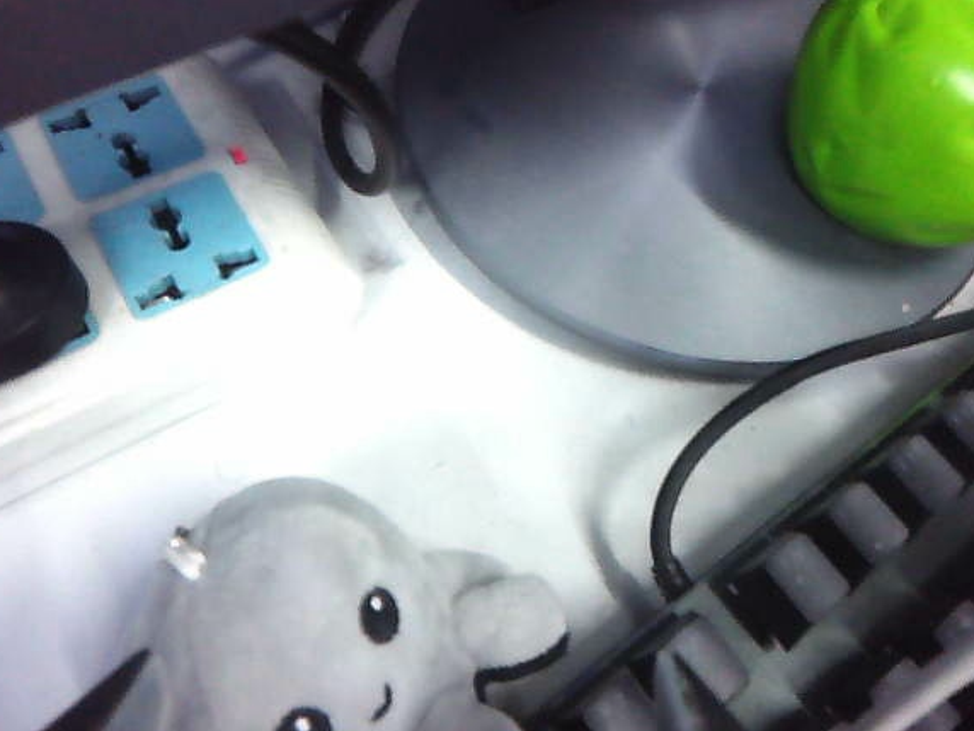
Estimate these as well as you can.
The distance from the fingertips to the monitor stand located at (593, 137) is 18.5 centimeters.
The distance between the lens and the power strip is 18.8 centimeters.
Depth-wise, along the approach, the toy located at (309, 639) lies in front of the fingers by 1.9 centimeters.
